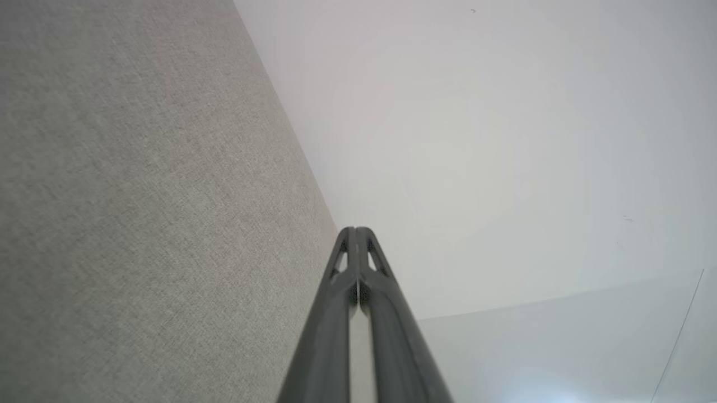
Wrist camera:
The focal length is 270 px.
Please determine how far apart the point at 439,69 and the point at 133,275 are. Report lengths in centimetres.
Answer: About 55.1 centimetres.
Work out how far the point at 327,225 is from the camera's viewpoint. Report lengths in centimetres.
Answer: About 40.7 centimetres.
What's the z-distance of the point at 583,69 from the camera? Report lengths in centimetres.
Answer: About 44.4 centimetres.
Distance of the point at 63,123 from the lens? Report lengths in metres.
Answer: About 0.124 metres.
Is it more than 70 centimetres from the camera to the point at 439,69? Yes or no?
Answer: No.
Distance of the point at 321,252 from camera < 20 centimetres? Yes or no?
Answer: No.
